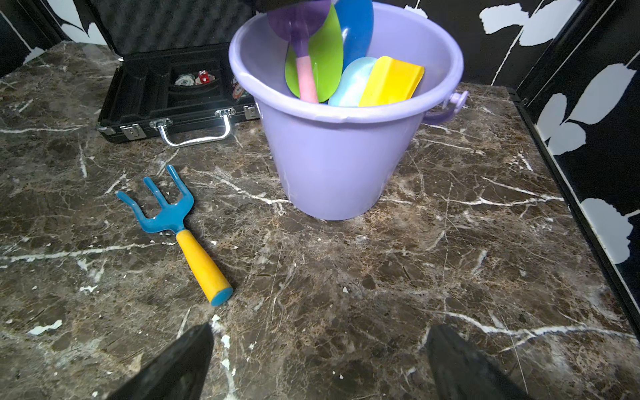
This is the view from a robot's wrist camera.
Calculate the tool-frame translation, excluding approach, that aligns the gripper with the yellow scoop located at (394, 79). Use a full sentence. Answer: The alignment correction needed for the yellow scoop located at (394, 79) in gripper coordinates is 3 in to the right and 4 in up.
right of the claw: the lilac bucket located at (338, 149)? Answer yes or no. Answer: yes
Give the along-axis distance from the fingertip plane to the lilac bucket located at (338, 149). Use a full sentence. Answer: The approach depth from the fingertips to the lilac bucket located at (338, 149) is about 5 in.
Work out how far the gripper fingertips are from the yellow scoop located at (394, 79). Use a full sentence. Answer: The gap between the jaw tips and the yellow scoop located at (394, 79) is about 10 in.
